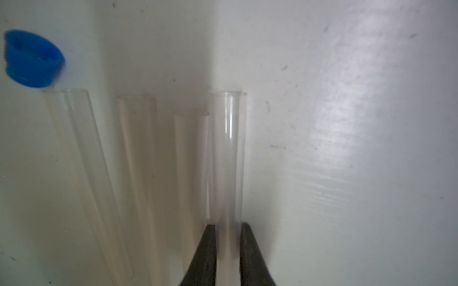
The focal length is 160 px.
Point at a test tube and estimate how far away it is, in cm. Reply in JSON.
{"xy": [228, 102], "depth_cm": 7.1}
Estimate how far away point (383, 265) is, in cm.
8.6
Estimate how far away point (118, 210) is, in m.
0.110
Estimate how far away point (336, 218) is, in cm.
8.1
